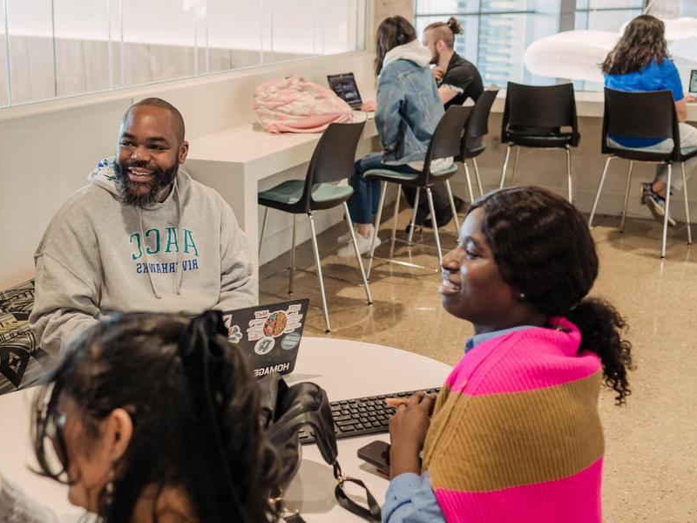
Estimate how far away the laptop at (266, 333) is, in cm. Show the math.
Edge pixels: (223, 318), (306, 318)
Physical size across the line of sight ≈ 15.6 cm
Size in pixels = 306 − 223 = 83 px
Focal length ≈ 940 px
Depth = focal length × physical size / size in pixels = 940 × 15.6 / 83 = 176.7 cm
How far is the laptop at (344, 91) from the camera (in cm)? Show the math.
Edge pixels: (342, 73), (354, 109)
Physical size across the line of sight ≈ 24.0 cm
Size in pixels = √((354 − 342)² + (109 − 73)²) = 38 px
Depth = focal length × physical size / size in pixels = 940 × 24.0 / 38 = 593.7 cm
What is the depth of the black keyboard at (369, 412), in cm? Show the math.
Edge pixels: (299, 439), (440, 388)
Physical size across the line of sight ≈ 27.0 cm
Size in pixels = √((440 − 299)² + (439 − 388)²) = 150 px
Depth = focal length × physical size / size in pixels = 940 × 27.0 / 150 = 169.2 cm
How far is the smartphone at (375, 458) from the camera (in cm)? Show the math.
Edge pixels: (381, 440), (381, 473)
Physical size across the line of sight ≈ 5.4 cm
Size in pixels = 473 − 440 = 33 px
Depth = focal length × physical size / size in pixels = 940 × 5.4 / 33 = 153.8 cm
